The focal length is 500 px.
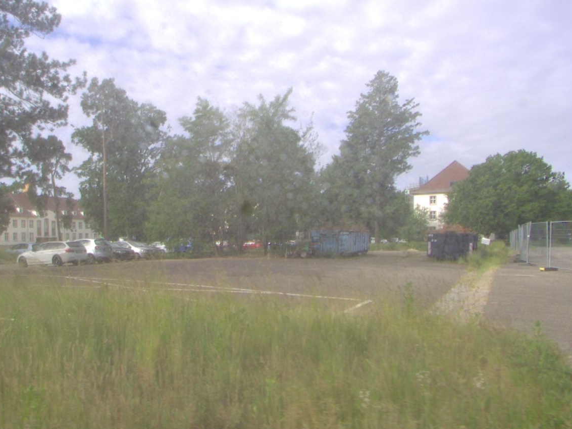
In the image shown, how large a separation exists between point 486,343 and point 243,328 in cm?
287

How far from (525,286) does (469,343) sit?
1119 centimetres

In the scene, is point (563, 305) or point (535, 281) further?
point (535, 281)

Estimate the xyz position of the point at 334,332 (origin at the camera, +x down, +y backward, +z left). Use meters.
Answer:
(1.15, -5.05, -0.47)

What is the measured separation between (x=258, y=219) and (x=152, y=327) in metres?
27.6

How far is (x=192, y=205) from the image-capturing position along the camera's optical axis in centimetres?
3134

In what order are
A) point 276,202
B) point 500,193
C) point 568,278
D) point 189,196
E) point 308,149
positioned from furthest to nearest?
point 500,193
point 189,196
point 308,149
point 276,202
point 568,278

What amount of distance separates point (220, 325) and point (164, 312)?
94 centimetres

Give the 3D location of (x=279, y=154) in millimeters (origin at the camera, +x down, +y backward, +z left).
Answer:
(-3465, -30791, 463)

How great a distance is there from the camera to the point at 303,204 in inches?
1376

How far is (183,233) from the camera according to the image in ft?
113

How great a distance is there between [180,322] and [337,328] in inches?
66.7

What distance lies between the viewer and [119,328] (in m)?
5.29

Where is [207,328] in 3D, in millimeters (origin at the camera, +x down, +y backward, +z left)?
(1191, -5274, 859)

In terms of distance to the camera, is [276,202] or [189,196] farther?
[189,196]

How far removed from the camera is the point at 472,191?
7366 cm

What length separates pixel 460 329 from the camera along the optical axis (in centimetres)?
638

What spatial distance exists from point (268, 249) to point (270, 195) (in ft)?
15.1

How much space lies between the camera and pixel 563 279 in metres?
18.7

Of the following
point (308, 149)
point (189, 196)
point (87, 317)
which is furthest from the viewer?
point (189, 196)

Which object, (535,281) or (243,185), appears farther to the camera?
(243,185)

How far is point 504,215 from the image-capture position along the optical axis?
254 feet

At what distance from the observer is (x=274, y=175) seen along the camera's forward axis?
31.4 m
